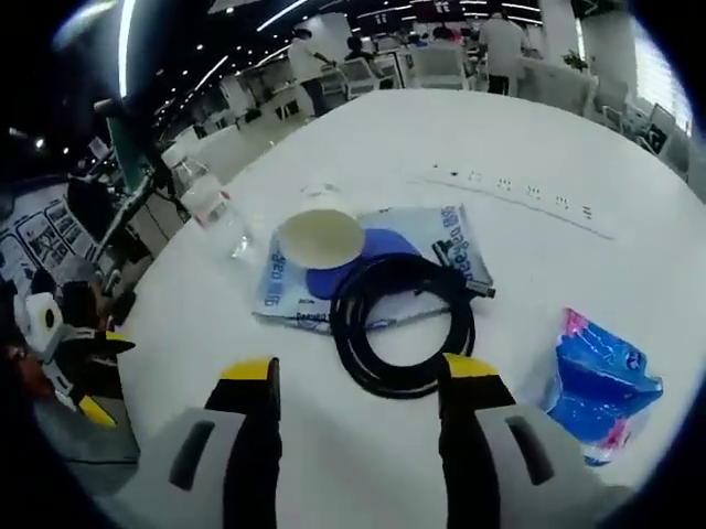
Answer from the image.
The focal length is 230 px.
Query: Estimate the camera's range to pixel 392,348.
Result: Maybe 170 millimeters.
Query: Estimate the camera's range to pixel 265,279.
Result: Maybe 228 millimeters.
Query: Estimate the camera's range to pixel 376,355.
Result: Maybe 159 millimeters.
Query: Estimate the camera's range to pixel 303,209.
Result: Maybe 173 millimeters.
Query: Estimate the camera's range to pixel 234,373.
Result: Maybe 79 millimeters.
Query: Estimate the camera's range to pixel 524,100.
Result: Maybe 448 millimeters.
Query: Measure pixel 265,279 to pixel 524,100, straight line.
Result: Straight line: 829 millimeters.
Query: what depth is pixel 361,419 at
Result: Its depth is about 141 millimeters.
